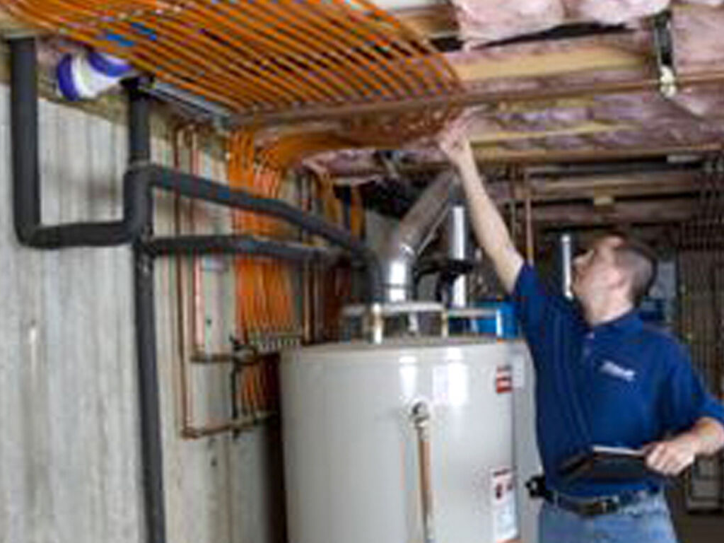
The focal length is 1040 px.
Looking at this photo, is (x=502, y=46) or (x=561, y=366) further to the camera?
(x=561, y=366)

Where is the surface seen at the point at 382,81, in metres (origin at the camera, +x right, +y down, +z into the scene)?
(0.04, -0.42, 2.32)

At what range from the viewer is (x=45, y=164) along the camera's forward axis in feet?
6.82

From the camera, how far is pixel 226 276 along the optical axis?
2819mm

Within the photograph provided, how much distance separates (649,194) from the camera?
478 cm

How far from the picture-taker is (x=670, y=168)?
13.1 feet

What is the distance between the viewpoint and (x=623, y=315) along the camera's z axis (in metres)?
2.73

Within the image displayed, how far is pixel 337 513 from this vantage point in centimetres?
260

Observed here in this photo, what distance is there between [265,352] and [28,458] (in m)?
1.05

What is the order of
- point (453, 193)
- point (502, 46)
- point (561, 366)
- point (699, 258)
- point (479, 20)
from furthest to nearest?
point (699, 258)
point (453, 193)
point (561, 366)
point (502, 46)
point (479, 20)

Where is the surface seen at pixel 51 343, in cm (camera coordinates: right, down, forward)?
(-60, 14, 206)

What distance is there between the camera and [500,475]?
2.72m

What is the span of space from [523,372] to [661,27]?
5.05 feet

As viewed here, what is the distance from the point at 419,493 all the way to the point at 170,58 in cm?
117

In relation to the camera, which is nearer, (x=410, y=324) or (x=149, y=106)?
(x=149, y=106)

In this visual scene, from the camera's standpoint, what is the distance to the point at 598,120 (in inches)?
120

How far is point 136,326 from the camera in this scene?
7.59 feet

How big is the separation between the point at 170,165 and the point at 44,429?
0.83 meters

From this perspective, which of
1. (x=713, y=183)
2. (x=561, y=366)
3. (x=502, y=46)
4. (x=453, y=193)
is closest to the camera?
(x=502, y=46)

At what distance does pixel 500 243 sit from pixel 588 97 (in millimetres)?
471

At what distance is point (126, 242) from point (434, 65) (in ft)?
2.46

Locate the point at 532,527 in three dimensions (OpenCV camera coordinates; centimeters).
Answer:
(60, 90, 366)

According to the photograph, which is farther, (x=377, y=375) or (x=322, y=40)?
(x=377, y=375)
